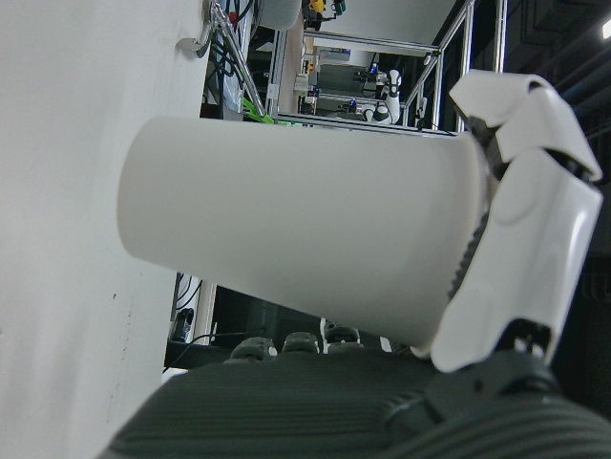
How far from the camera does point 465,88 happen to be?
12.2 centimetres

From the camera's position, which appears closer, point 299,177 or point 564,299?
point 564,299

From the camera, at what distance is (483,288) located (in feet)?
0.322

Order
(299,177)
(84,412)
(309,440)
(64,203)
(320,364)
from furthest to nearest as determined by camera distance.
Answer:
(84,412), (64,203), (299,177), (320,364), (309,440)

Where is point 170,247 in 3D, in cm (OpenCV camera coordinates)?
(-5.1, 0.5, 16.6)

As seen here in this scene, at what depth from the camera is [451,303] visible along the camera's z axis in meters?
0.103

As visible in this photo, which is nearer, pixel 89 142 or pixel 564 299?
pixel 564 299

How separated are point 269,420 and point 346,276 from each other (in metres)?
0.048

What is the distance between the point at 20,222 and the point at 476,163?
0.712 feet

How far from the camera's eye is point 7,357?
22.3cm

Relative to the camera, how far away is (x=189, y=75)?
0.472 m

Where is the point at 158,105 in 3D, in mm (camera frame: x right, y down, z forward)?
(-132, -113, 394)

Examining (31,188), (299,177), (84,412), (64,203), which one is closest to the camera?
(299,177)

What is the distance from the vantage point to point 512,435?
0.074 metres

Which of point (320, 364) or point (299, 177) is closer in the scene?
point (320, 364)

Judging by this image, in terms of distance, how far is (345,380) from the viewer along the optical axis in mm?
98

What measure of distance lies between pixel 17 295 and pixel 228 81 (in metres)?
0.542

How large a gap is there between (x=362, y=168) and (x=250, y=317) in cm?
57.8

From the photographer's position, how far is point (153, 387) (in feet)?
1.525

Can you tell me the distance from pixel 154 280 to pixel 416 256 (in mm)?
365

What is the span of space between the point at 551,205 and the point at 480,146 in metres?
0.028

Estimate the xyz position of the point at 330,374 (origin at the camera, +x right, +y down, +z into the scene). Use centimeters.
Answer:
(0.5, 3.2, 10.1)

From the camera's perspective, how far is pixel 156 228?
158 mm
